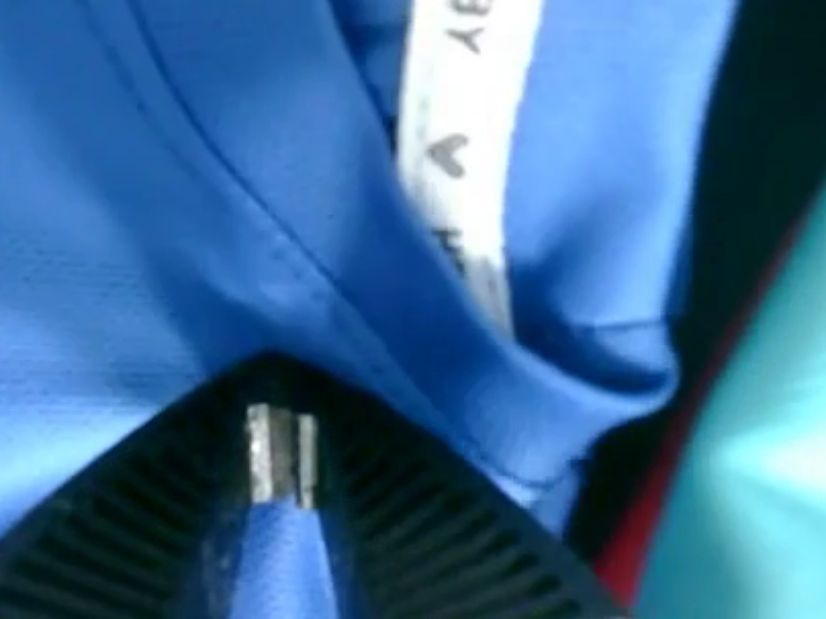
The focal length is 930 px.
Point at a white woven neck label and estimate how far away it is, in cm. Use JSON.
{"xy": [487, 25], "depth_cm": 10.8}
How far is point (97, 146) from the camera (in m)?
0.121
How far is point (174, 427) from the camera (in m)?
0.109
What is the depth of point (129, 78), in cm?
11.6
